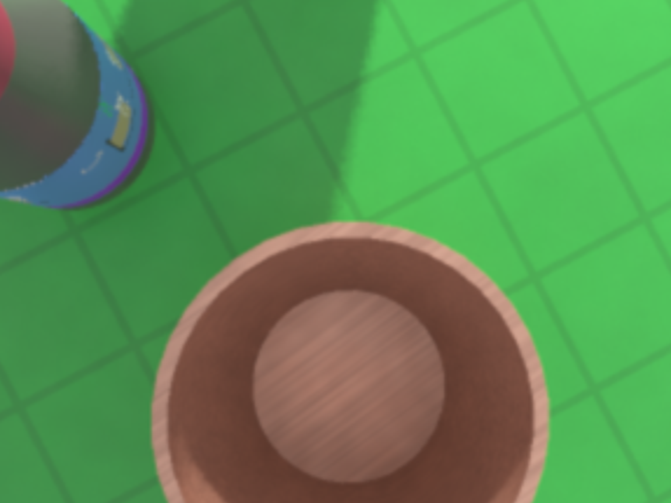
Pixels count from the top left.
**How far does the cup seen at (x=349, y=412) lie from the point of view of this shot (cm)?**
33.4

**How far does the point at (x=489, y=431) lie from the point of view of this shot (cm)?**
28.8

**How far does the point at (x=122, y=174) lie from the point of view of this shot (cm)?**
31.8

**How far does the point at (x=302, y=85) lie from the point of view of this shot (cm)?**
33.9

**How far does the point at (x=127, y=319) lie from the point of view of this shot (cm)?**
33.9

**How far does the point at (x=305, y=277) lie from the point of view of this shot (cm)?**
29.9

